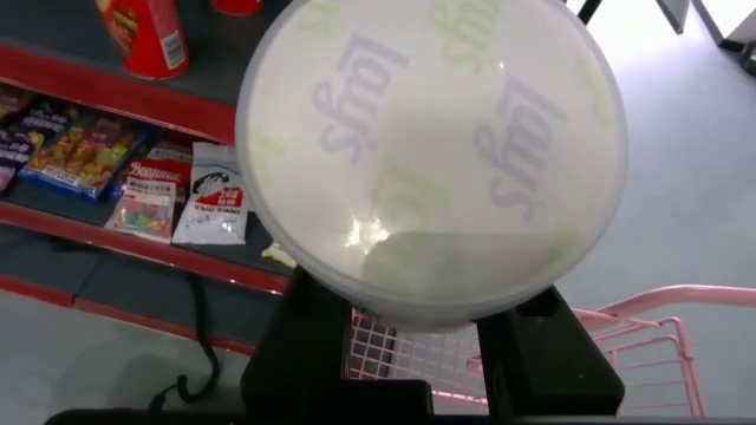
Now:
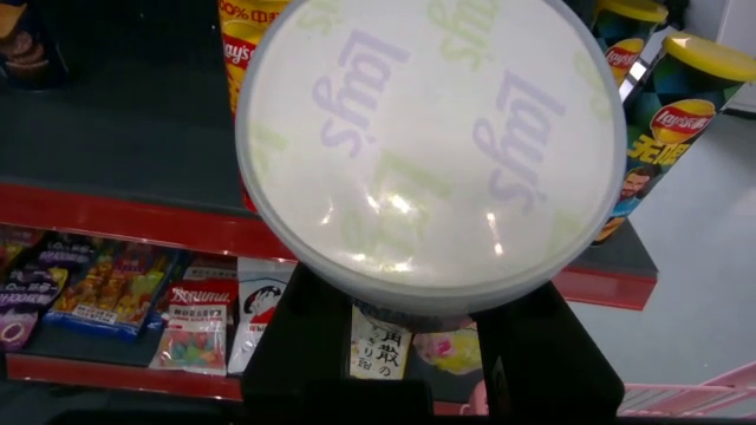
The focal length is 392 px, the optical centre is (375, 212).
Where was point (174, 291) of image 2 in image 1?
[133, 165]
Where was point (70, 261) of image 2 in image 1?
[47, 128]
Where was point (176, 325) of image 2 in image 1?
[130, 195]
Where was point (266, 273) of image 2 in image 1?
[219, 161]
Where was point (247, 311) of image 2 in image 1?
[195, 191]
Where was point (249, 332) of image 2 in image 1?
[193, 210]
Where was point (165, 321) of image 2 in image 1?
[123, 191]
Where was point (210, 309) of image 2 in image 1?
[162, 185]
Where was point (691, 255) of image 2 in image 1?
[705, 219]
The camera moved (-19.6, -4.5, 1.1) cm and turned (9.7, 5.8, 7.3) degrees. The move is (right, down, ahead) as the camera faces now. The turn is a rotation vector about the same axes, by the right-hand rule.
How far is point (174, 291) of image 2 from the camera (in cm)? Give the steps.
In image 1: (133, 165)
Lens distortion: small
With the camera's turn undone = (133, 165) rotated by (-9.7, -5.8, -7.3) degrees = (74, 267)
Disparity in x = 74 − 174 = -100 px
Pixels from centre = 74 − 375 = -301 px
Depth = (focal length × move right − pixels from centre × move ahead) ÷ disparity = (392 × (-19.6) − (-301) × 1.1) ÷ (-100) = (-7683.2 − (-331.1)) ÷ (-100) = -7352.1 ÷ (-100) = 73.5 cm
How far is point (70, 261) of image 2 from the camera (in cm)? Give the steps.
In image 1: (47, 128)
Lens distortion: small
With the camera's turn undone = (47, 128) rotated by (-9.7, -5.8, -7.3) degrees = (-26, 239)
Disparity in x = -26 − 70 = -96 px
Pixels from centre = -26 − 375 = -401 px
Depth = (focal length × move right − pixels from centre × move ahead) ÷ disparity = (392 × (-19.6) − (-401) × 1.1) ÷ (-96) = (-7683.2 − (-441.1)) ÷ (-96) = -7242.1 ÷ (-96) = 75.4 cm
